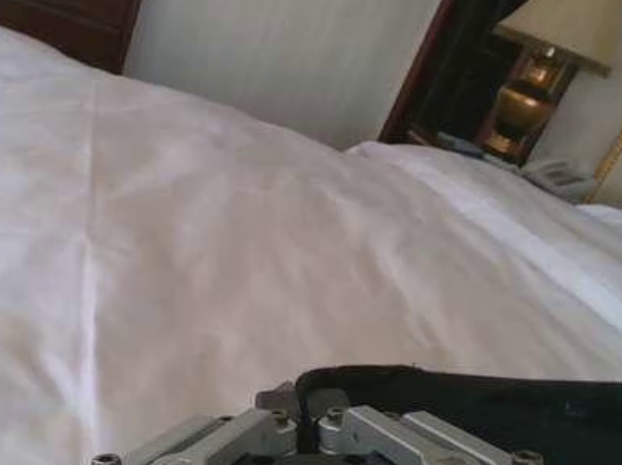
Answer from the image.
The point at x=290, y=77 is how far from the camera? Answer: 3400 mm
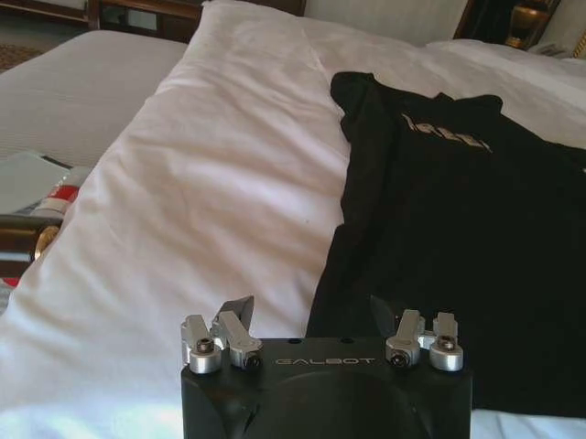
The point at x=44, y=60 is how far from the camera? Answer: 1066 mm
